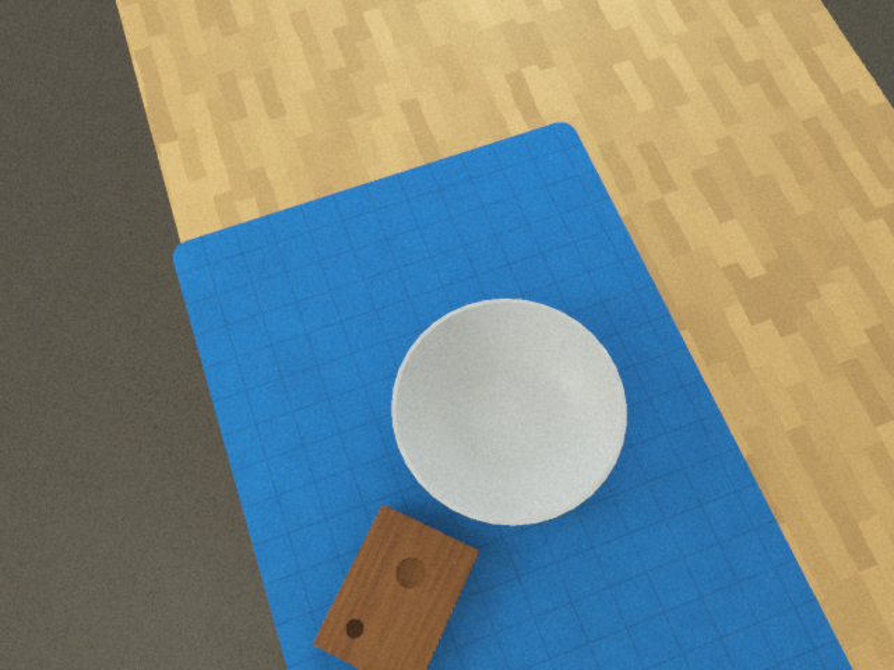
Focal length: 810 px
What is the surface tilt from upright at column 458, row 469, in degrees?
56
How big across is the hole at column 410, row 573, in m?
0.02
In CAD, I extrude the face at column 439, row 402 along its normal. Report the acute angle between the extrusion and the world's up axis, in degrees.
34
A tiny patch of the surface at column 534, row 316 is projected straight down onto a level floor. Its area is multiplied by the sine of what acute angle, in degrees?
29
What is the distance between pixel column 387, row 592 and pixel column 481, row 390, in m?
0.17
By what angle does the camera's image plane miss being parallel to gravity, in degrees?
69
